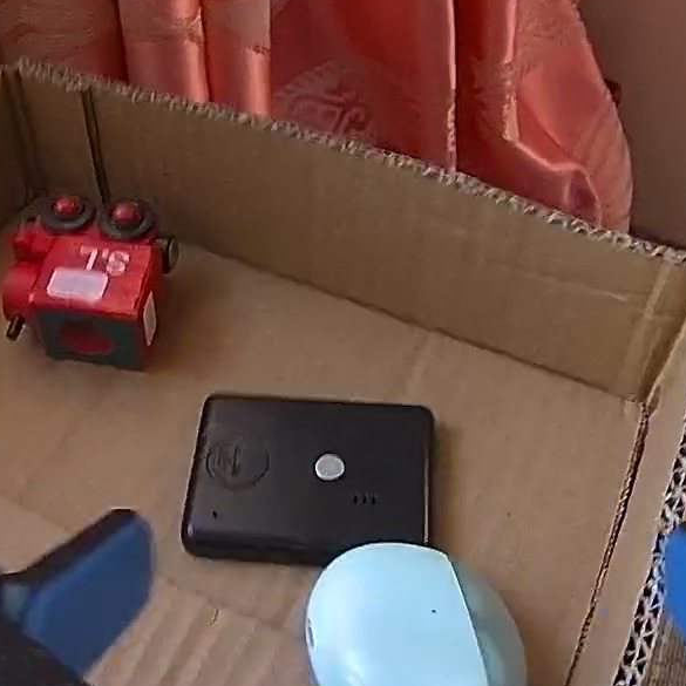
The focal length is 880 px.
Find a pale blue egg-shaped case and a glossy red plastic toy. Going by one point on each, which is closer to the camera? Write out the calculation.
Pale blue egg-shaped case: at (412, 647), depth ≈ 18.8 cm
Glossy red plastic toy: at (83, 290), depth ≈ 24.9 cm
Comparison: 18.8 < 24.9
Closer to the camera: pale blue egg-shaped case
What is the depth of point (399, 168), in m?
0.250
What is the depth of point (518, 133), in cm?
72.1
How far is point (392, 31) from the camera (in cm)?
59.1
